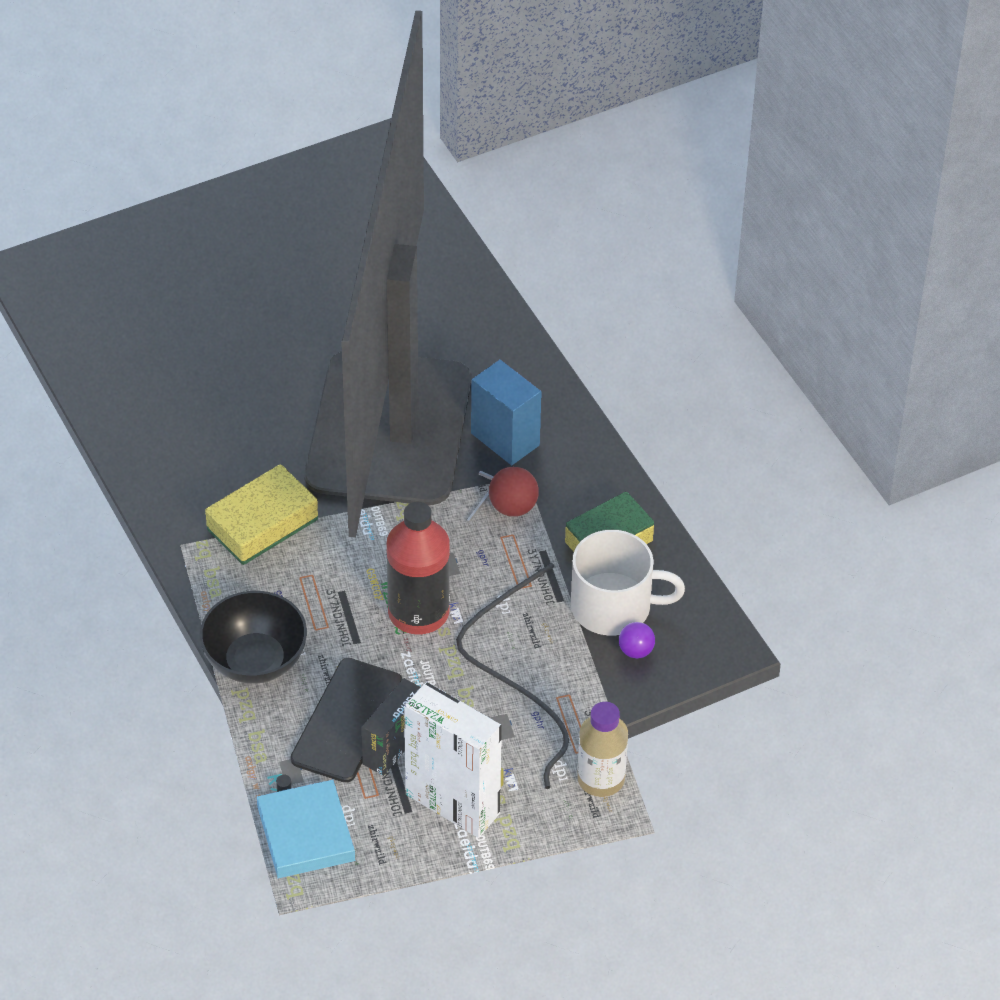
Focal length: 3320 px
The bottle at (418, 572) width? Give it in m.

0.07 metres

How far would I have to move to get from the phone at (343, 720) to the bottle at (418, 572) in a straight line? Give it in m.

0.18 metres

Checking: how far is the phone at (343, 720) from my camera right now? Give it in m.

3.58 metres

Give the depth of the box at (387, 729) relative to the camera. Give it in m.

3.50 metres

